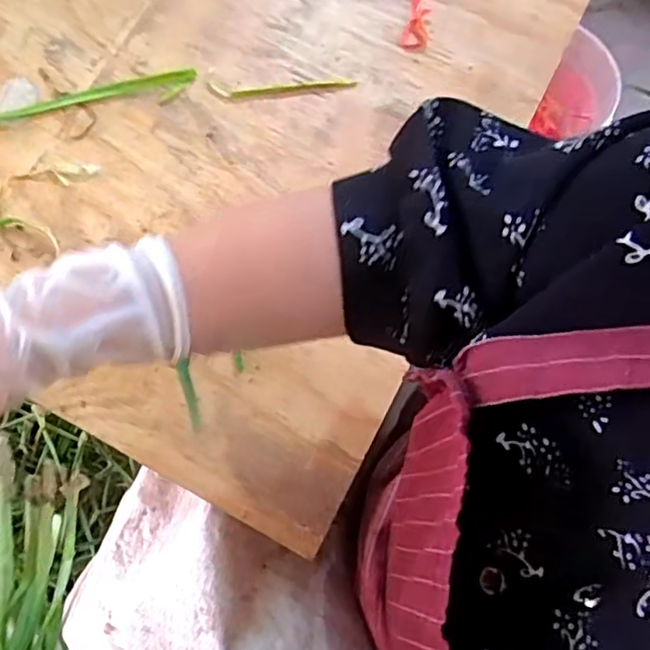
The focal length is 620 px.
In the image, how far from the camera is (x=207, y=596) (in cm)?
36.9

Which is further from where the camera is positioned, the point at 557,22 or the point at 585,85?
the point at 585,85

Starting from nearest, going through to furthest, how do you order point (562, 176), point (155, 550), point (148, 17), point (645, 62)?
1. point (562, 176)
2. point (155, 550)
3. point (148, 17)
4. point (645, 62)

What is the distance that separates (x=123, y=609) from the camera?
0.393 meters

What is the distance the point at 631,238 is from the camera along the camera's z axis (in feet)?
0.707

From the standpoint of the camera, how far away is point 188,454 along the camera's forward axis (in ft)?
1.276

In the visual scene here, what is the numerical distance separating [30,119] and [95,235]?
11.1 cm

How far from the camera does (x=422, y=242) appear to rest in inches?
10.51

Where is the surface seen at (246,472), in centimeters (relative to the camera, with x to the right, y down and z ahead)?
(-5.3, 9.6, 39.2)

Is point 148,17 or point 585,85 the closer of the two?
point 148,17

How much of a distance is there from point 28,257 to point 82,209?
0.052 meters

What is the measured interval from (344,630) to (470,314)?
24.4 centimetres

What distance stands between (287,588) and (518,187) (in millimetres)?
285

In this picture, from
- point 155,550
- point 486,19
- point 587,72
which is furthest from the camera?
point 587,72

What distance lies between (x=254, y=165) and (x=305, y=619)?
1.054 feet

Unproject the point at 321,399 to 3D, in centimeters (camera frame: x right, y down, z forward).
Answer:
(-0.5, 5.1, 41.6)

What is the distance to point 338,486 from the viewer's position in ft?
1.304

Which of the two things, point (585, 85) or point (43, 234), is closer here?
point (43, 234)

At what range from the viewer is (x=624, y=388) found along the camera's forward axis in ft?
0.701

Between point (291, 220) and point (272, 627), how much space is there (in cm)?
25.5

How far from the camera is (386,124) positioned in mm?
500

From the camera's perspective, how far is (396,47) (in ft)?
1.728

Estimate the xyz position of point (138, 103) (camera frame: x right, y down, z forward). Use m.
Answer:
(-0.146, -0.169, 0.469)
